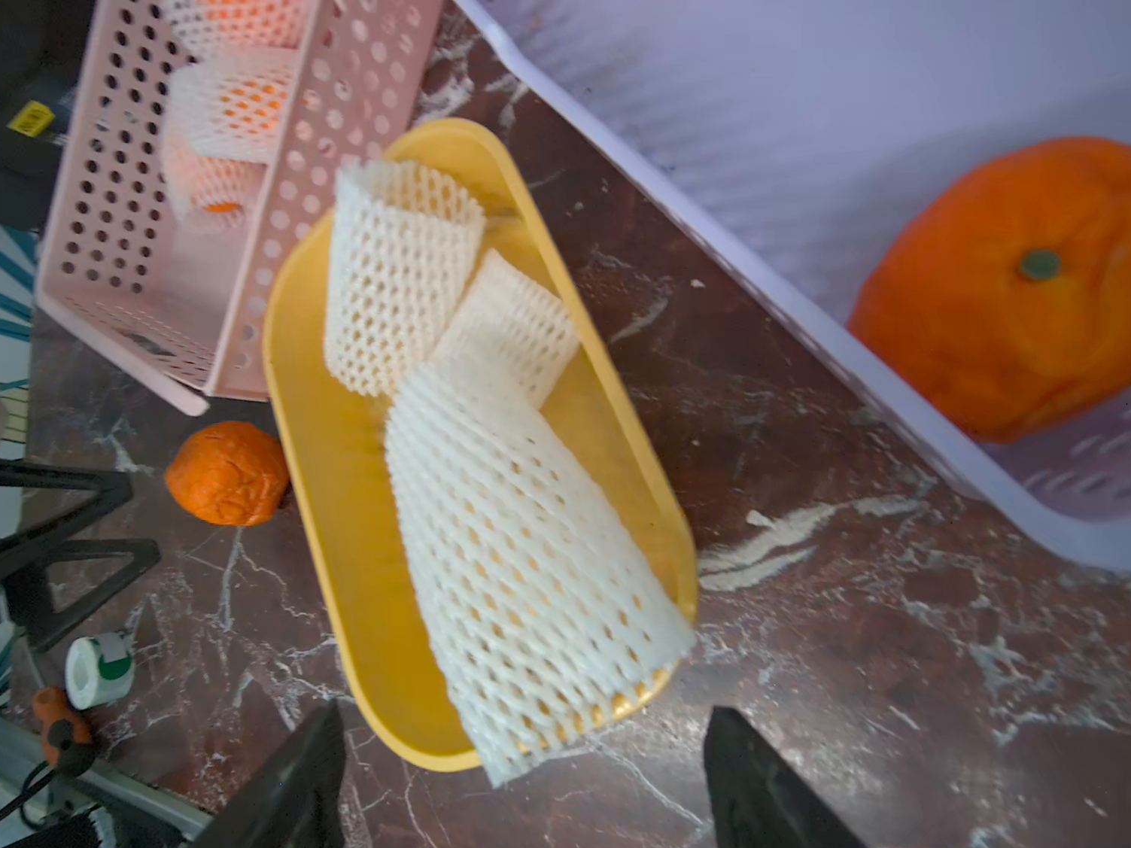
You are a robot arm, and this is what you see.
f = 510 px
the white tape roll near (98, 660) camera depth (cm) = 41.8
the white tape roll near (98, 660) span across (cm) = 5.9
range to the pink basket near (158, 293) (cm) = 44.2
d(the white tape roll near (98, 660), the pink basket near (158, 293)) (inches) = 11.5
